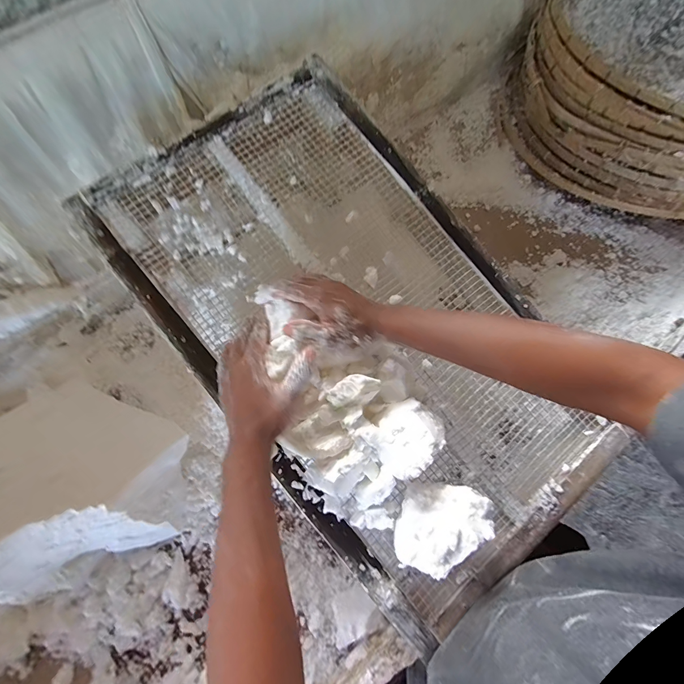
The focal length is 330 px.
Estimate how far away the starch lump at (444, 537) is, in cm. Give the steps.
Edges: (393, 531), (494, 531)
Physical size ≈ 11.9 cm
Apparent size = 494 − 393 = 101 px
Depth = focal length × physical size / apparent size = 330 × 11.9 / 101 = 38.9 cm
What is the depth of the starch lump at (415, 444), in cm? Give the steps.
Edges: (411, 398), (411, 479)
Physical size ≈ 9.8 cm
Apparent size = 479 − 398 = 81 px
Depth = focal length × physical size / apparent size = 330 × 9.8 / 81 = 39.9 cm
